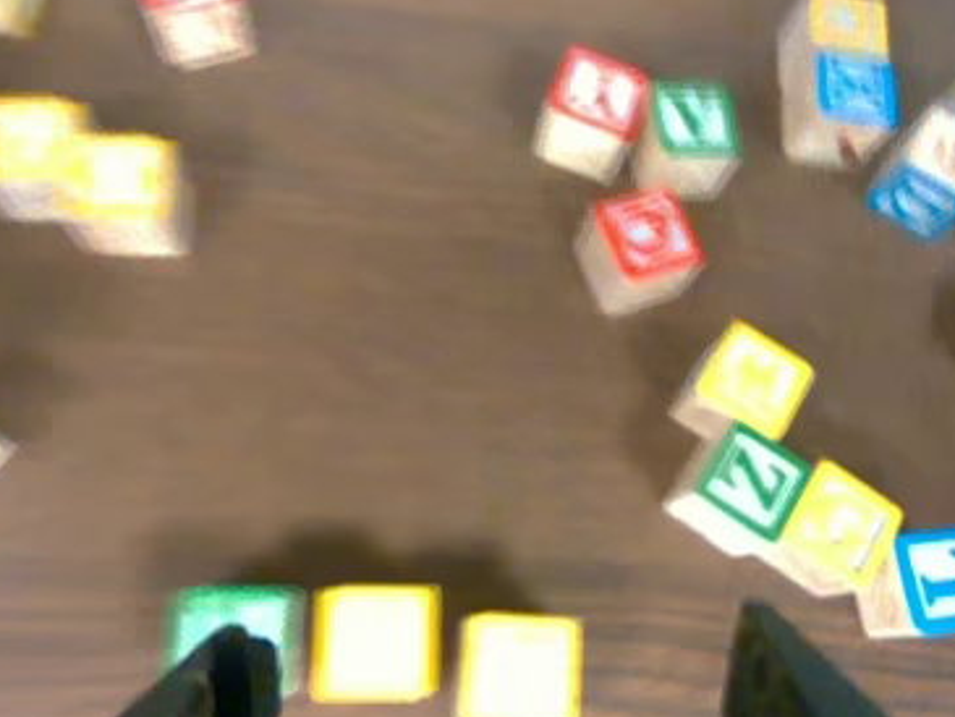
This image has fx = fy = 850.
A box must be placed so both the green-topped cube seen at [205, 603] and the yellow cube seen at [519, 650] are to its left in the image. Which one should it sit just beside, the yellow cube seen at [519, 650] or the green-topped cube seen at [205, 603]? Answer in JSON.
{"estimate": "the yellow cube"}

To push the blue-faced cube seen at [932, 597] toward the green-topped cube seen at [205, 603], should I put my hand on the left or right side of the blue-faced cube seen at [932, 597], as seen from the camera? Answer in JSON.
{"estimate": "right"}

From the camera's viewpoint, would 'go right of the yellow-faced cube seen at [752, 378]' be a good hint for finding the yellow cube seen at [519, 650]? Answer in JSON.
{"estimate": "no"}

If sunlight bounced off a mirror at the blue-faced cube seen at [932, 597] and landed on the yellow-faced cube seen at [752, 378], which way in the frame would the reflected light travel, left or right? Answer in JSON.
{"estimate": "left"}

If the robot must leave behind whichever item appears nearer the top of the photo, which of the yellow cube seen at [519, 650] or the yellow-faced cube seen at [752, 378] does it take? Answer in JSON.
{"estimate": "the yellow cube"}

